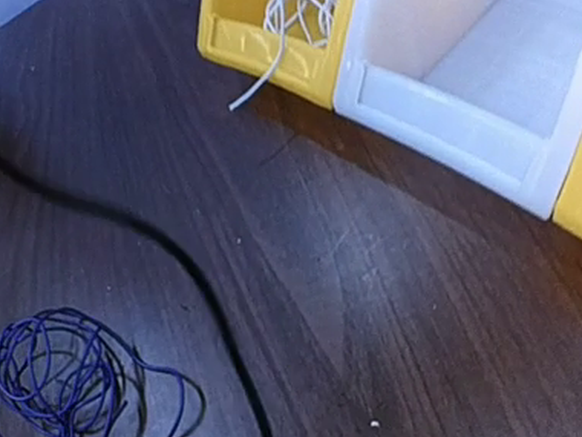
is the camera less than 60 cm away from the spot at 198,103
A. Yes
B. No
A
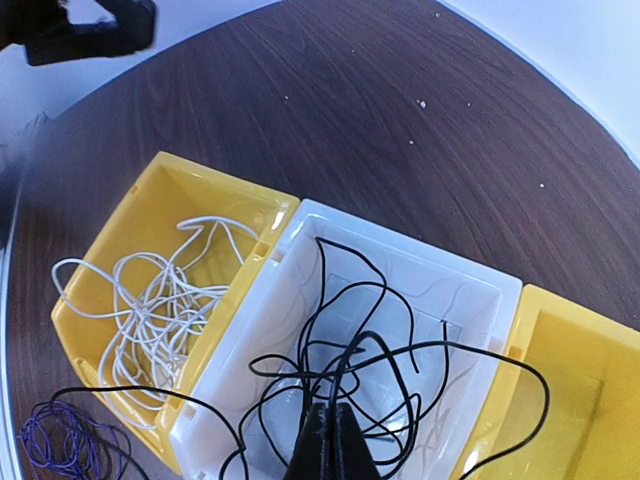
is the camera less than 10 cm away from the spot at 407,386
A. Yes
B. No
B
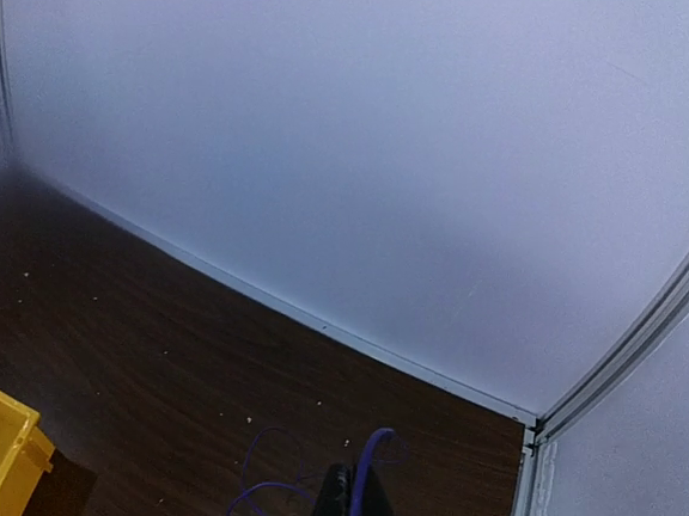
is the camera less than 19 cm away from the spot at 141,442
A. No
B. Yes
A
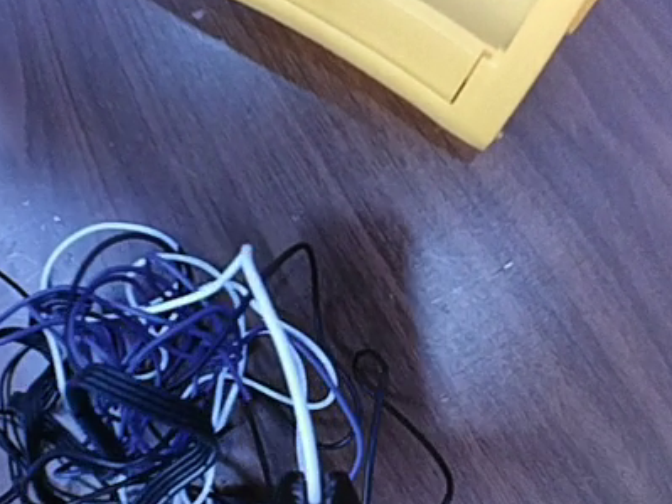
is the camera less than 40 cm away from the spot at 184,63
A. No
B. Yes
B
